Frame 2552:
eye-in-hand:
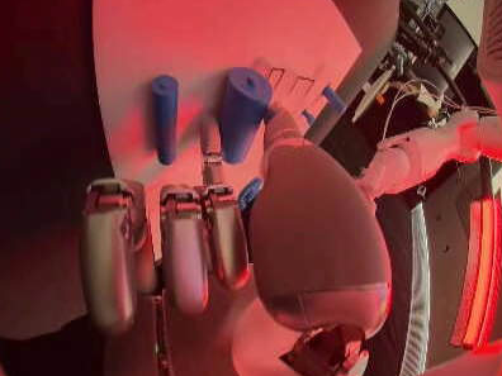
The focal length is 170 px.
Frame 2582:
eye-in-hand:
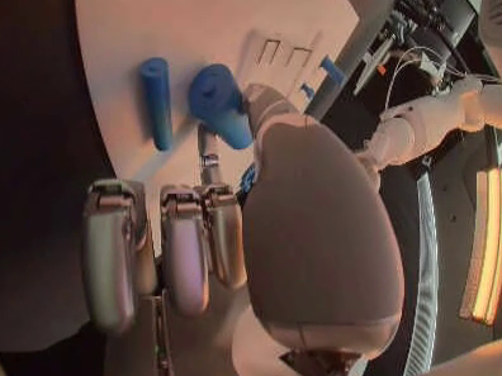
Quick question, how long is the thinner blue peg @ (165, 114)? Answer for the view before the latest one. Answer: ~2.0 inches
